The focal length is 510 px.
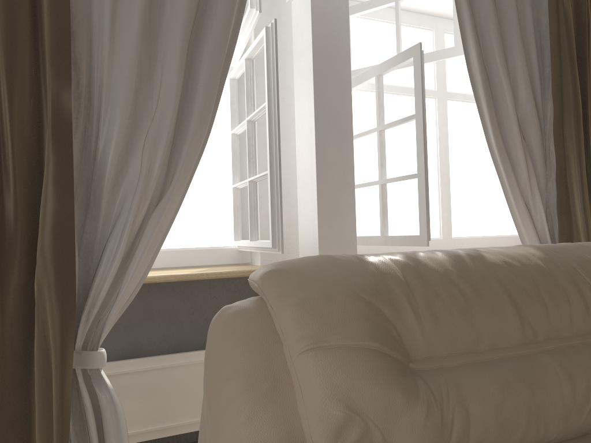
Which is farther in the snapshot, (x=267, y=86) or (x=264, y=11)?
(x=264, y=11)

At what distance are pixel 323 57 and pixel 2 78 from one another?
136 cm

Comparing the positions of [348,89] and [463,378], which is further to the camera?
[348,89]

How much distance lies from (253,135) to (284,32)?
0.70 meters

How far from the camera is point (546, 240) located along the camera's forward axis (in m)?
2.38

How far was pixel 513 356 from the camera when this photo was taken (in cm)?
119

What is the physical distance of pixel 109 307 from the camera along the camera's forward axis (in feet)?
5.27

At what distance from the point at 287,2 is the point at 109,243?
61.1 inches

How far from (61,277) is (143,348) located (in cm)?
94

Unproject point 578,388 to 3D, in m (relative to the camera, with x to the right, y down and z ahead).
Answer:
(0.65, 0.38, 1.17)

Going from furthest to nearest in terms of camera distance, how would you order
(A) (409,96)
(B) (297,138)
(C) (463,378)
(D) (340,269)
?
(A) (409,96), (B) (297,138), (D) (340,269), (C) (463,378)

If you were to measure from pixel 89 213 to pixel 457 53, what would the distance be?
1.90 meters

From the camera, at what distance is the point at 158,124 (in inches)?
64.1

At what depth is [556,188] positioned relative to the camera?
2336 mm

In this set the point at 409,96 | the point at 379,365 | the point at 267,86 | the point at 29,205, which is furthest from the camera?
the point at 409,96

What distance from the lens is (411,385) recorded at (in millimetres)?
1015

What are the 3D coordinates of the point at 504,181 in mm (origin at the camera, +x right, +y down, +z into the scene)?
(949, -180, 2328)

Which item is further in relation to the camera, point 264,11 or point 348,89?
point 264,11

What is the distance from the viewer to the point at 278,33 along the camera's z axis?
263 centimetres

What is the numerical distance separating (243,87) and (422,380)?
1.98m

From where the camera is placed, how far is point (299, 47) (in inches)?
95.2

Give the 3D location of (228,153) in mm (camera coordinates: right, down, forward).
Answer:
(-345, -354, 2649)

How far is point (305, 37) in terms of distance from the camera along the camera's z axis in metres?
2.36
